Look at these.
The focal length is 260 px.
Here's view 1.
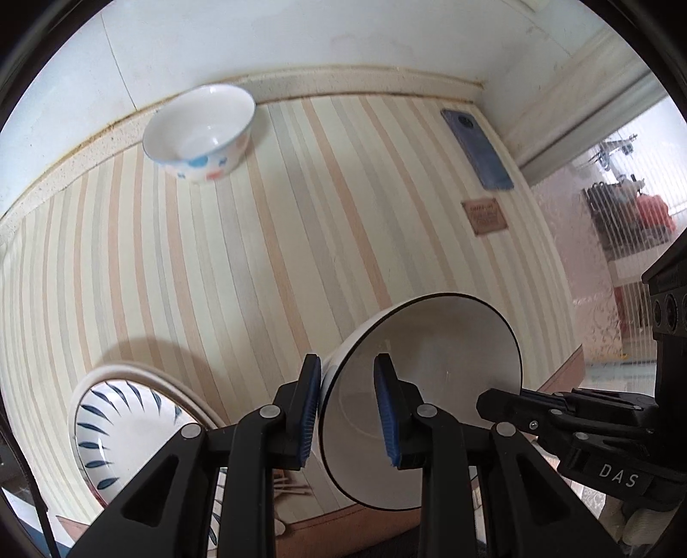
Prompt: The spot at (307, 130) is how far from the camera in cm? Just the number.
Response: 26.8

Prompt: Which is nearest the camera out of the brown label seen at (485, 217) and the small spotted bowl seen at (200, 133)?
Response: small spotted bowl

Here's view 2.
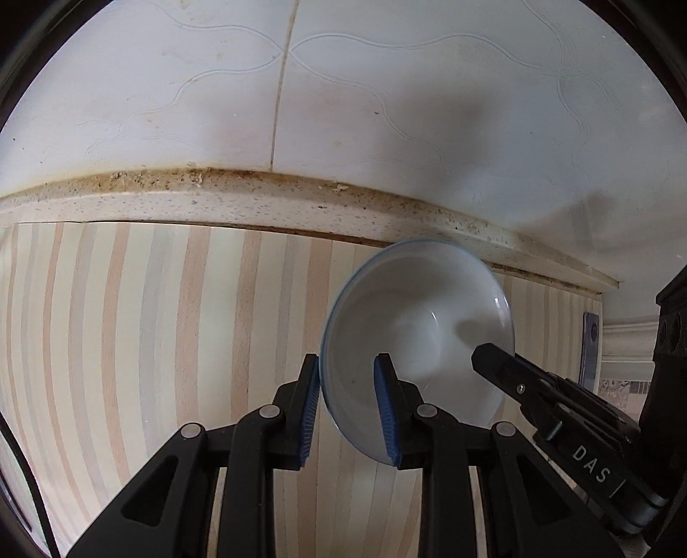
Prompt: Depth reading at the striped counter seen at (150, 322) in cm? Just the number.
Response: 13.3

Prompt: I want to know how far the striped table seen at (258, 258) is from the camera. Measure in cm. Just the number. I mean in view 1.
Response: 23.2

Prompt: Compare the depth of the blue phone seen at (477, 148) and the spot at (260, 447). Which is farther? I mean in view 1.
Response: blue phone seen at (477, 148)

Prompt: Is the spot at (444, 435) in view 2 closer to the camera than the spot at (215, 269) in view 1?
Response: yes

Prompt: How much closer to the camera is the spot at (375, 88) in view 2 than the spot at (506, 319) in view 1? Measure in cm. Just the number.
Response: 20.1

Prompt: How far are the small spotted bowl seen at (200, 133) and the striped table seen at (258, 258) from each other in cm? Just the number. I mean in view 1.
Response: 18.2

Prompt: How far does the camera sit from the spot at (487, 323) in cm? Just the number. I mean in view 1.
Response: 12.6

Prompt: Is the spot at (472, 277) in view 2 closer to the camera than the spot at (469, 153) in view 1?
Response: yes

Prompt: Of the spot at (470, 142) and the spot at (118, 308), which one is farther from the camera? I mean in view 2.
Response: spot at (118, 308)

